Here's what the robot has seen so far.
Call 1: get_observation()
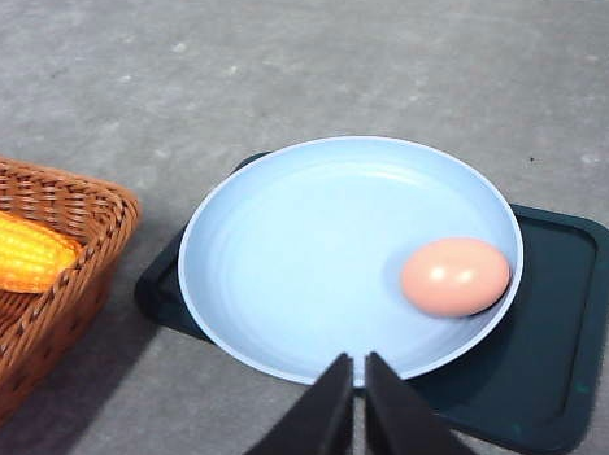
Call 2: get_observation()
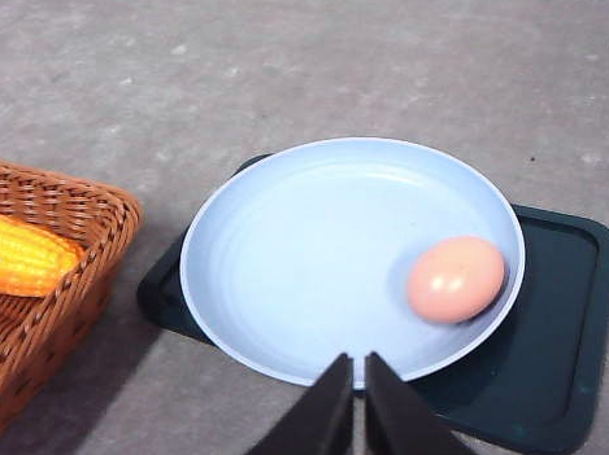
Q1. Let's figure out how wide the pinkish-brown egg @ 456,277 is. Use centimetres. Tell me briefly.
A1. Somewhere near 5 centimetres.

